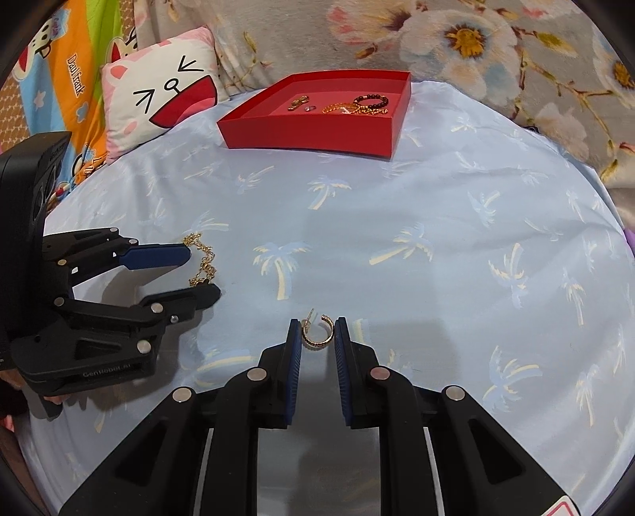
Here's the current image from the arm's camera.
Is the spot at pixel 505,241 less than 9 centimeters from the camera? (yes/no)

no

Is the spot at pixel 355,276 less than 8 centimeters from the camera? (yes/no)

no

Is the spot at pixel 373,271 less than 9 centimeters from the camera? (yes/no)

no

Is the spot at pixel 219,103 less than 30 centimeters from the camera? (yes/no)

no

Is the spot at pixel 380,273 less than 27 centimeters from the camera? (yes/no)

yes

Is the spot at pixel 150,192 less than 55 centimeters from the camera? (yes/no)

yes

